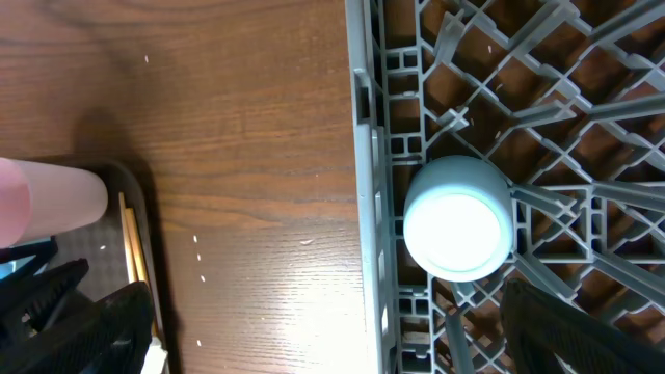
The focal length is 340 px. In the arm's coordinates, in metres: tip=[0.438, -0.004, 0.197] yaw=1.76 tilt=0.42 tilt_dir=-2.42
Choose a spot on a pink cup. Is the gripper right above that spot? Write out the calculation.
Pink cup: at (54, 196)
Where the gripper would land: (369, 233)
Gap right in the image ≈ -0.276 m
Gap up in the image ≈ 0.009 m
Image right, in the arm's axes = (cos(yaw), sin(yaw)) = (cos(1.76), sin(1.76)) = (-0.188, 0.982)
Image up, in the arm's axes = (-sin(yaw), cos(yaw)) = (-0.982, -0.188)
Move = gap right × image right + gap up × image up = -0.276 × (-0.188, 0.982) + 0.009 × (-0.982, -0.188) = (0.043, -0.273) m
New position = tip + move = (0.438, -0.004) + (0.043, -0.273) = (0.481, -0.277) m
Distance to move = √(0.043² + (-0.273)²) = 0.276 m
Lined up (within 0.02 m)? 0.276 ≥ 0.02, so no
